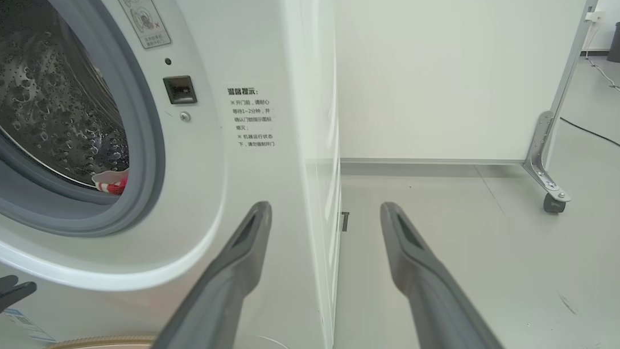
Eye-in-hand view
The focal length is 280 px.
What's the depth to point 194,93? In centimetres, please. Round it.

21 centimetres.

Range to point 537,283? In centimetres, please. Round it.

54 centimetres.

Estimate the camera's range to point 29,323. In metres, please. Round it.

0.44 metres.

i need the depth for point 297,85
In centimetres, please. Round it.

19 centimetres.

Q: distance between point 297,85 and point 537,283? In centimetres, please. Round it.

65 centimetres.

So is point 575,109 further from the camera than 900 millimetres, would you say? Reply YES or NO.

YES.

